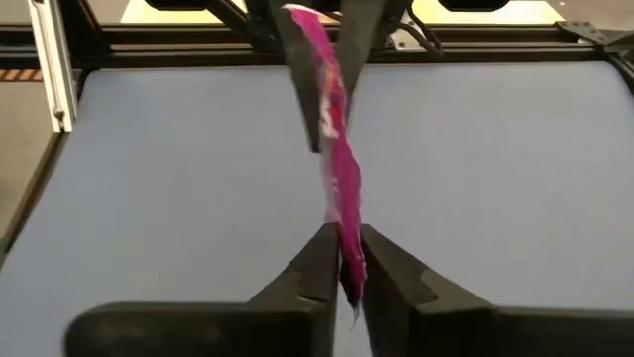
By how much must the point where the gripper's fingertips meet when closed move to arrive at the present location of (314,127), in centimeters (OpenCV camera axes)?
(-1.3, -3.9, 1.8)

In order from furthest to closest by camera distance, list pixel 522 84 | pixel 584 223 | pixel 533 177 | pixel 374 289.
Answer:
pixel 522 84 → pixel 533 177 → pixel 584 223 → pixel 374 289

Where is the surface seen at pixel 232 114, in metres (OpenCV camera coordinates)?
(-0.103, -0.076, 0.375)

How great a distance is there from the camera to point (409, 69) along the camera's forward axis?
1.452ft

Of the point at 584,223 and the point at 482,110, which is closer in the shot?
the point at 584,223

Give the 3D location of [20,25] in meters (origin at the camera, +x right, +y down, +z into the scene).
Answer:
(-0.392, -0.201, 0.416)

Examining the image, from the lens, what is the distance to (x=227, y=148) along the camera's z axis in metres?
0.345

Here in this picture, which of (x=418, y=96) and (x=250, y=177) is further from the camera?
(x=418, y=96)

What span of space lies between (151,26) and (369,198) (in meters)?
0.382

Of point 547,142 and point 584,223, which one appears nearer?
point 584,223

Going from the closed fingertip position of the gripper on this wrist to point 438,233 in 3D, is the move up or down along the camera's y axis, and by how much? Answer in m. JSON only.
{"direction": "down", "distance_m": 0.033}

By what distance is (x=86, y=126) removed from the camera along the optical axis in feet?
1.151

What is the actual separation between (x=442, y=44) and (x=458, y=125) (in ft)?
0.490

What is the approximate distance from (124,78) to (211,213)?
23.4 centimetres

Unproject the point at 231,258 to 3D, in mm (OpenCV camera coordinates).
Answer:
(-77, 68, 277)

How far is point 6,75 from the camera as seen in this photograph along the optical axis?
38.8 centimetres

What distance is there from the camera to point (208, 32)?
1.433ft

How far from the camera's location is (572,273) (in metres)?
0.290

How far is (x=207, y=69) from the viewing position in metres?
0.416

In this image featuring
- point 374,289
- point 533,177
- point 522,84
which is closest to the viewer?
point 374,289

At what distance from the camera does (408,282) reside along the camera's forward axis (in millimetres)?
66

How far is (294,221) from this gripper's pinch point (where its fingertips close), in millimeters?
196

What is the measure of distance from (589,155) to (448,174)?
184 millimetres

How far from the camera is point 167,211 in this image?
29.8 centimetres

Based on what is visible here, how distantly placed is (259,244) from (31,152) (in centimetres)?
26.6

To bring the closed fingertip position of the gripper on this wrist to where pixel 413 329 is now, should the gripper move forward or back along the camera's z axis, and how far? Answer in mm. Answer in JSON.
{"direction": "back", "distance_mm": 51}

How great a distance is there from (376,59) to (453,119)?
0.137m
